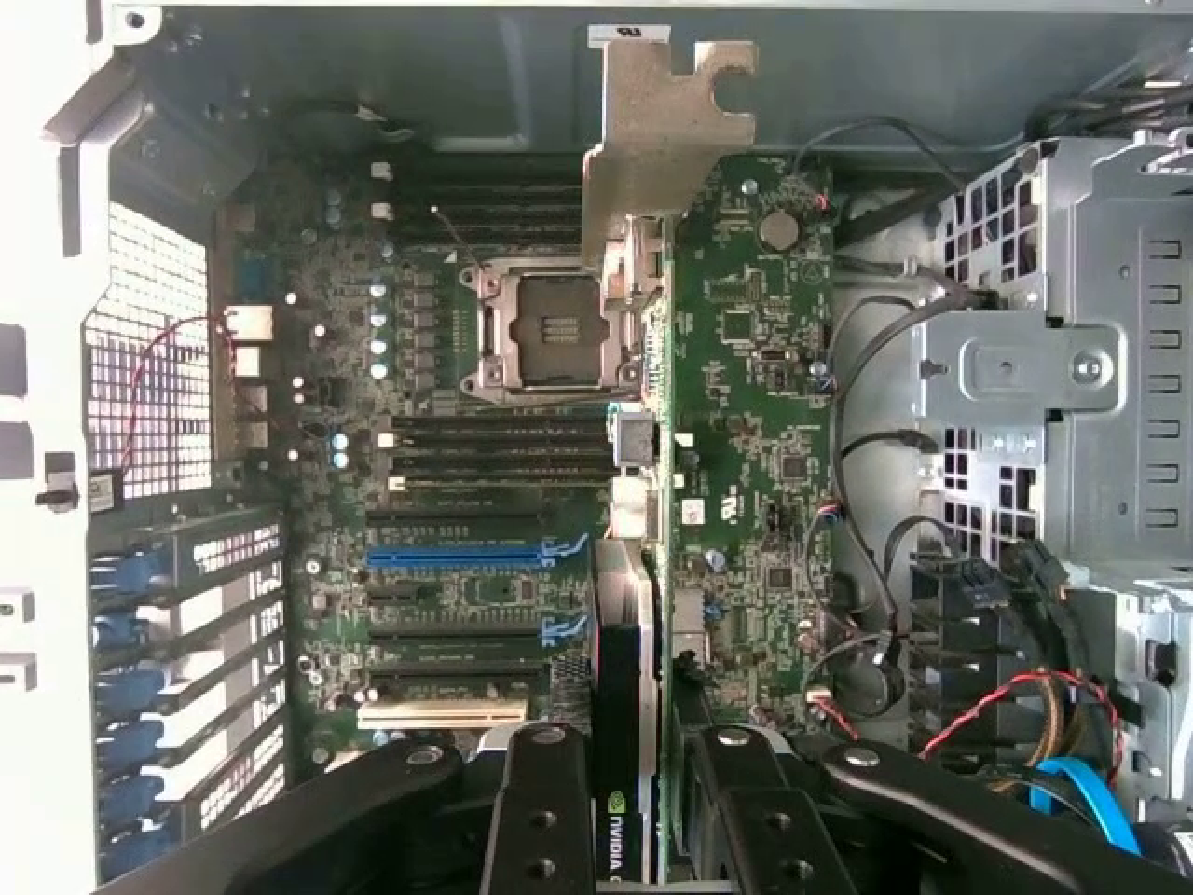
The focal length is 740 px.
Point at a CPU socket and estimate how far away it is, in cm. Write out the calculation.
Location: (556, 340)
Edges: (478, 331), (634, 331)
Span in pixels = 634 - 478 = 156 px
Real span ≈ 8.0 cm
Distance from the camera = focal length × real span / span in pixels = 740 × 8.0 / 156 = 37.9 cm
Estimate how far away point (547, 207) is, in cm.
37.6
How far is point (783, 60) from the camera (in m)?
0.281
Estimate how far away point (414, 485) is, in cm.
36.2
